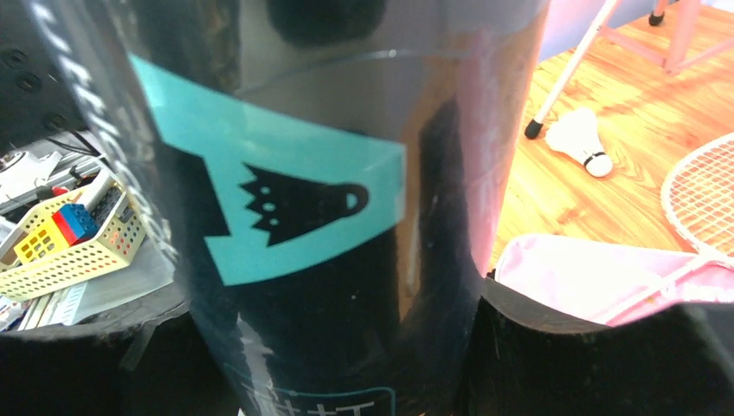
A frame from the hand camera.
camera-to-spot at x=550, y=249 distance (inches): 16
depth of the spot at x=496, y=264 (inches): 17
larger camera distance the spot at x=297, y=146 or the spot at x=66, y=198: spot at x=66, y=198
the spot at x=590, y=156 depth value (inches): 18
the spot at x=620, y=199 camera depth (inches): 17
distance from the spot at x=590, y=156 to the spot at x=550, y=249 (inches): 6
